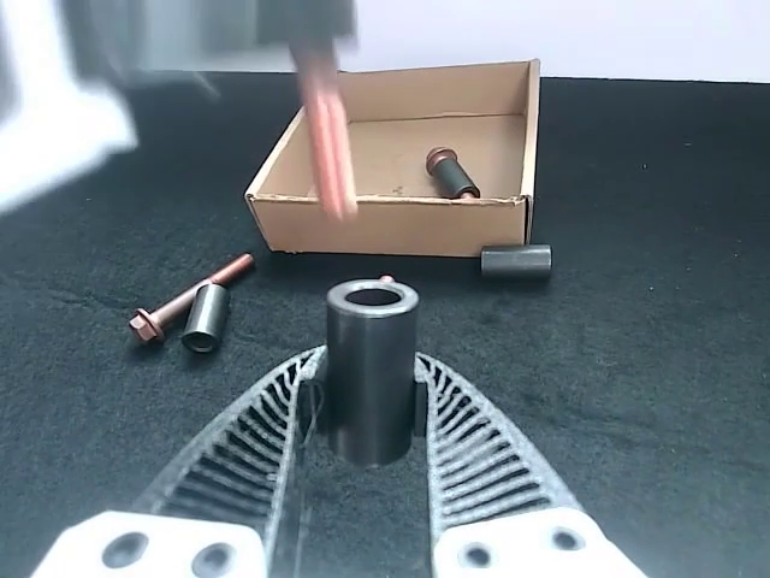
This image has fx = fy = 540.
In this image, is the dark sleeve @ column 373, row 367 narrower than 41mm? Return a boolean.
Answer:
true
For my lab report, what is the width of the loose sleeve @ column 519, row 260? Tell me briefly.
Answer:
About 16mm across.
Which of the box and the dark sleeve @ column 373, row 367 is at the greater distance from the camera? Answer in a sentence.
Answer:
The farther one is the box.
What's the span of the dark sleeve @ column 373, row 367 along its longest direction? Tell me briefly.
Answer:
Somewhere around 43mm.
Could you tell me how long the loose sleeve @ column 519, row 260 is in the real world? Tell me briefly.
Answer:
Roughly 35mm at its longest.
